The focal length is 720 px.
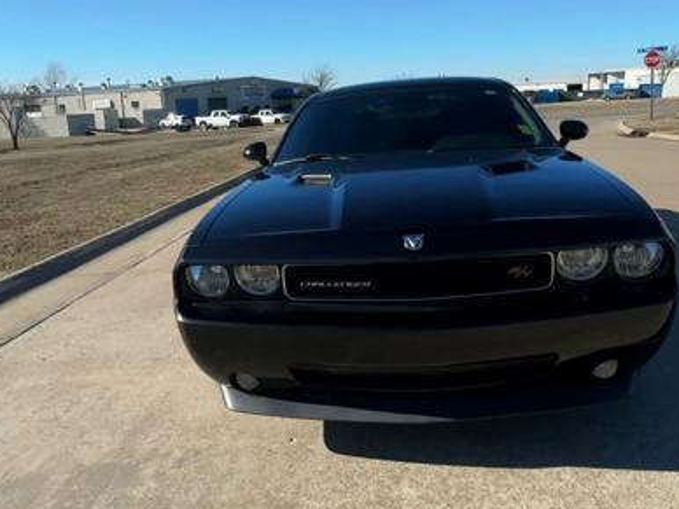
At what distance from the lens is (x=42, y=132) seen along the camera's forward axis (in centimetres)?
6897

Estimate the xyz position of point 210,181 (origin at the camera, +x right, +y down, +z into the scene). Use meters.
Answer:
(-2.46, -1.42, 14.16)

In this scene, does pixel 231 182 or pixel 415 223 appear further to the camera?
pixel 231 182

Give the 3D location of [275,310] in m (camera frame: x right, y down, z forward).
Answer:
(-0.22, 0.19, 2.53)

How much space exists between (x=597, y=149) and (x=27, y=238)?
40.3 ft

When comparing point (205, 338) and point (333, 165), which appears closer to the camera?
point (205, 338)

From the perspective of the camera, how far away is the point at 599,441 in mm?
2830

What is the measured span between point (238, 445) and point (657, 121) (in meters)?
26.3

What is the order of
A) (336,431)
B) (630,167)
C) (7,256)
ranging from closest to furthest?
1. (336,431)
2. (7,256)
3. (630,167)

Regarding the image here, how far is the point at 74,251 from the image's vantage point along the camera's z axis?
7234 mm

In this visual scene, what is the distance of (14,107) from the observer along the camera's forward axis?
5737 centimetres

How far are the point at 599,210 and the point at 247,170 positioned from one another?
14.1 meters

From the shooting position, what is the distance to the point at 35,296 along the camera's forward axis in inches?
231

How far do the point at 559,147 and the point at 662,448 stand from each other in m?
1.73

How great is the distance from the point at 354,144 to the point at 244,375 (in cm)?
176

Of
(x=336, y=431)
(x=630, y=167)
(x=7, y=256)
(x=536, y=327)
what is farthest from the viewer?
(x=630, y=167)

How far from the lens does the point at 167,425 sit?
332 cm

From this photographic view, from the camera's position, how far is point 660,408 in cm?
303

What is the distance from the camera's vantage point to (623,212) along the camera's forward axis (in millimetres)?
2534

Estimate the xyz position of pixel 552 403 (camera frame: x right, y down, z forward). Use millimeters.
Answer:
(739, 517, 2466)

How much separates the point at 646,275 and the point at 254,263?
1.37m

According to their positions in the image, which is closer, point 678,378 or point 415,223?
point 415,223

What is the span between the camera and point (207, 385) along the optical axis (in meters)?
3.72
